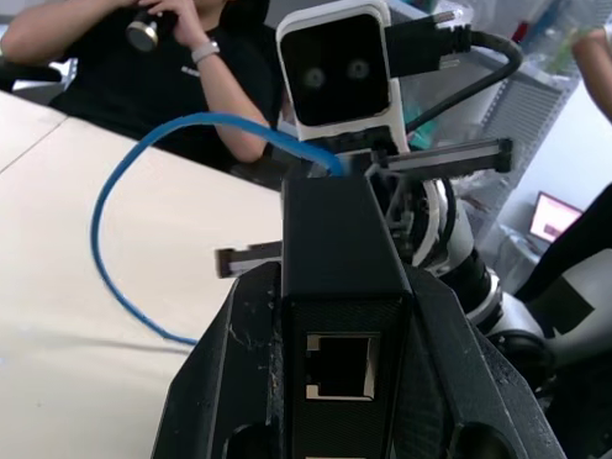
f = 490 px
Depth to the seated person at (x=170, y=30), please. Give it in inches. A rough figure will do. Answer: Looks like 38 inches.
For this image, determine the depth of the small black box at (x=338, y=369). Give it in inches. A rough figure will do. Answer: That's 3 inches.
Need depth of the spot at pixel (x=141, y=117) from the camera. Give it in inches. A rough figure will do. Answer: 40 inches, roughly.
Depth reading at the spot at pixel (x=589, y=53) (inches)? A rough figure will do. Answer: 47 inches, roughly.
Give me the direct distance from the seated person at (x=170, y=30) to the small black box at (x=338, y=369). Give it in inches. A rough figure will do. Answer: roughly 40 inches
